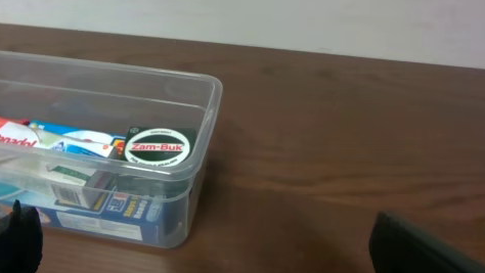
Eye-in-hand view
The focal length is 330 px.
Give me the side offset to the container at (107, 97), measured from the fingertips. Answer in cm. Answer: left 10.4cm
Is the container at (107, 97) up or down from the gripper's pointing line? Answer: down
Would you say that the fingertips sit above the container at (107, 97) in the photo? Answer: no
